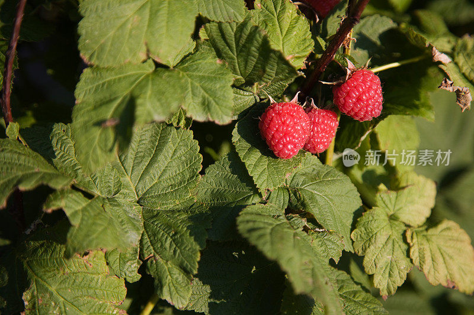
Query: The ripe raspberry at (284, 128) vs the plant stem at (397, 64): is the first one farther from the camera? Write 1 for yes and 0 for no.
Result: 0
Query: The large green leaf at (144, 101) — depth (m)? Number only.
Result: 0.142
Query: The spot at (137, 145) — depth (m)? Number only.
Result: 0.175
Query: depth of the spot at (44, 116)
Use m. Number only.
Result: 0.201
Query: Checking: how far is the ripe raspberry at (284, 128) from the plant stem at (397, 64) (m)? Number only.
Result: 0.069
